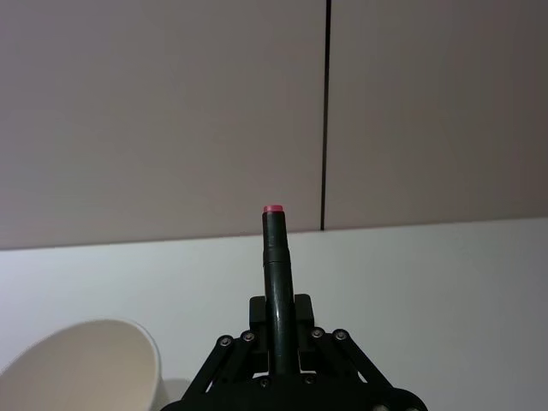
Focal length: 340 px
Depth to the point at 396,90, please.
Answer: 0.381 m.
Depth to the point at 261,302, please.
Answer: 0.158 m.
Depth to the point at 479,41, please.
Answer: 0.353 m.
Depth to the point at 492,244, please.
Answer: 0.421 m.
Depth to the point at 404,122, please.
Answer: 0.405 m.
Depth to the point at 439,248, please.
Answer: 0.419 m.
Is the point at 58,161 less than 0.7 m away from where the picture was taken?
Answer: Yes.
